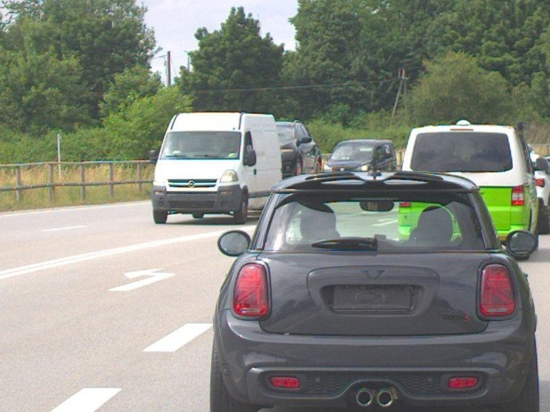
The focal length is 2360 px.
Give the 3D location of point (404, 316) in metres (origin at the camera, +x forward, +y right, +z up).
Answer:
(11.68, 0.64, -0.54)

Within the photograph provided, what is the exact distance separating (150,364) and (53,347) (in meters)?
1.63

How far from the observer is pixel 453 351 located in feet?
38.2

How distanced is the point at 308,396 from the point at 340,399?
0.19 m

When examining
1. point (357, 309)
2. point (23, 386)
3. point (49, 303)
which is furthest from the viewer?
point (49, 303)

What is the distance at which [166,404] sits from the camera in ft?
47.2

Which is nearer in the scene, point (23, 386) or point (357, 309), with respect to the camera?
point (357, 309)

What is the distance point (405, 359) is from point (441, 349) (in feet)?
0.62

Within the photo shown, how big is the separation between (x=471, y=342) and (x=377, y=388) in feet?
1.70

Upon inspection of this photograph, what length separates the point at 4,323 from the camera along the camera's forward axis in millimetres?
21001

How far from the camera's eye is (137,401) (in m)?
14.5

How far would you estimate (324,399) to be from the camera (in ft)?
38.1

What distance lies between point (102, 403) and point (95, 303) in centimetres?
960

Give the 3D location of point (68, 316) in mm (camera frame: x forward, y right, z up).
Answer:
(21887, -1915, -1025)

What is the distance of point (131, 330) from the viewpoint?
2022cm

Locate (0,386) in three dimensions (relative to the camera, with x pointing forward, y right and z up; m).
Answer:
(15.45, -1.80, -1.18)

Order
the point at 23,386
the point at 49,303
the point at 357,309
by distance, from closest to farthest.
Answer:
the point at 357,309
the point at 23,386
the point at 49,303

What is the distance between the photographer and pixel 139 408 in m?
14.0

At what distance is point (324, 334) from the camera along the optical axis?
11.7m

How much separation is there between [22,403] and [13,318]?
7.46 meters

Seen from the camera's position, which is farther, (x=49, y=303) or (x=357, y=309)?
(x=49, y=303)

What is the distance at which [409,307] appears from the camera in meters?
11.8

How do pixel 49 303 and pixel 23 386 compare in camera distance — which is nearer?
pixel 23 386
